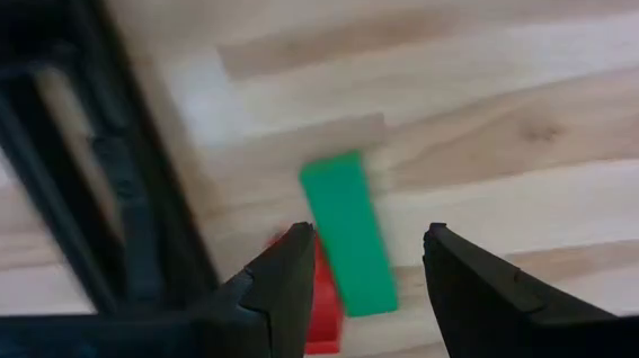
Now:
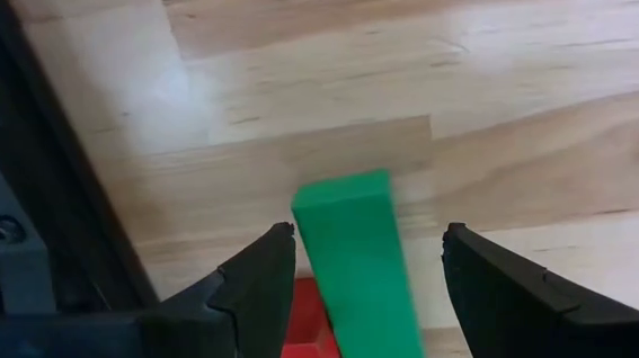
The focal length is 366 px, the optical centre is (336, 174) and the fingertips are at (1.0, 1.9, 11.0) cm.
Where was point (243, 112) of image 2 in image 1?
[264, 115]
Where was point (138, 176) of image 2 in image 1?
[197, 160]
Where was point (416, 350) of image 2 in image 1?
[389, 285]
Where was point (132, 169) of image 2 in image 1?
[194, 156]
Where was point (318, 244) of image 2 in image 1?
[318, 203]
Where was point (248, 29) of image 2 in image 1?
[269, 63]
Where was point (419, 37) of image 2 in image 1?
[376, 63]
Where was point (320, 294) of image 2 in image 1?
[320, 240]
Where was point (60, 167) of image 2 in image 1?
[154, 154]
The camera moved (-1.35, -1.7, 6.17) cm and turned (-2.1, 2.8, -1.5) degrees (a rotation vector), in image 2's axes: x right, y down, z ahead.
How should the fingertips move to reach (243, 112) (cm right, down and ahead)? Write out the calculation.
In image 1: (264, 115)
Lens distortion: small, but the point shifts too little to triangulate reliably
Depth ≈ 11.2 cm
Right of the camera = (x - centre x) × depth / focal length = (243 - 336) × 11.2 / 366 = -2.8 cm
Down from the camera = (y - centre y) × depth / focal length = (112 - 174) × 11.2 / 366 = -1.9 cm
From the fingertips = (right, down, depth) - fingertips = (-2.8, -1.9, 11.2) - (1.0, 1.9, 11.0) = (-3.8, -3.8, 0.2) cm
Between the fingers? no
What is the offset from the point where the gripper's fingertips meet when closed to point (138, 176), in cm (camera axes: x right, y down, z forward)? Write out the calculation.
In image 1: (197, 160)
Lens distortion: small
Without the rotation = (197, 160) rotated by (2.1, -2.8, 1.5) degrees = (176, 142)
Disparity in x = 176 - 138 = 38 px
Pixels from centre = 176 - 336 = -160 px
Depth = (focal length × move right - pixels from centre × move ahead) / disparity = (366 × (-1.35) - (-160) × 6.17) / 38 = (-494.1 - (-987.2)) / 38 = 493.1 / 38 = 13.0 cm
Right of the camera = (x - centre x) × depth / focal length = (138 - 336) × 13.0 / 366 = -7.0 cm
Down from the camera = (y - centre y) × depth / focal length = (176 - 174) × 13.0 / 366 = 0.1 cm
From the fingertips = (right, down, depth) - fingertips = (-7.0, 0.1, 13.0) - (1.0, 1.9, 11.0) = (-8.0, -1.8, 2.0) cm
Between the fingers? no
